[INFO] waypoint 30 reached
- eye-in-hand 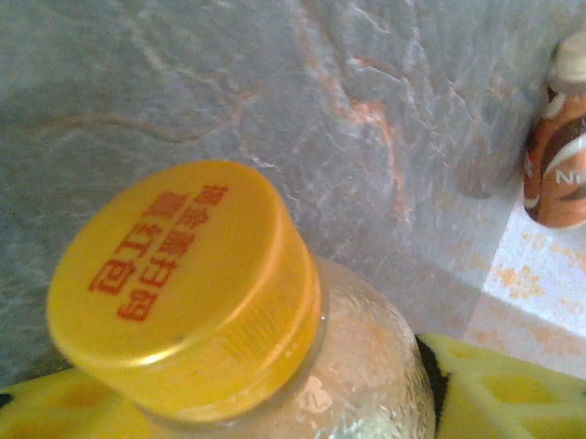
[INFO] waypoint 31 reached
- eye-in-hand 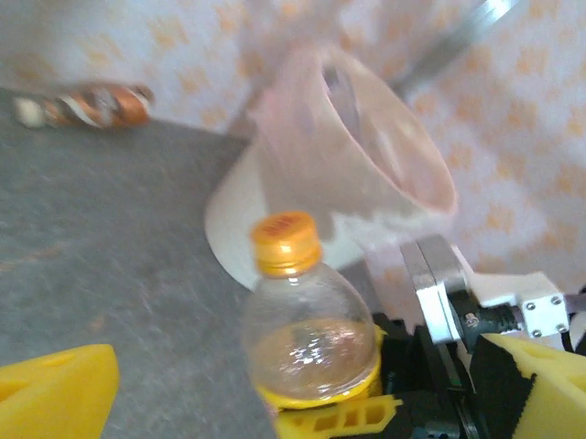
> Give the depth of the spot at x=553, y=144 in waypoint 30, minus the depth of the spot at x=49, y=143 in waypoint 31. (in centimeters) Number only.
-20.6
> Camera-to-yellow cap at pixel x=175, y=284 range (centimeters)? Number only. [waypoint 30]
5.1
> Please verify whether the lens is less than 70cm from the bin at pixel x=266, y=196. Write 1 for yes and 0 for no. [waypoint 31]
1
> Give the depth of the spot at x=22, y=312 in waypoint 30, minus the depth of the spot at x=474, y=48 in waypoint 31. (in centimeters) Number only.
-62.7
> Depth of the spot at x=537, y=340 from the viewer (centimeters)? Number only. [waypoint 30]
47.5
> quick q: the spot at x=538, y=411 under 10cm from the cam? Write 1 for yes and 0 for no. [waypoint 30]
1
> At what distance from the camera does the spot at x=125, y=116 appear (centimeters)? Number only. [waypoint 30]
6.3
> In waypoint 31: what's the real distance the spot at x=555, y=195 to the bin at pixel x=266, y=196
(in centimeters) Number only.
49.3
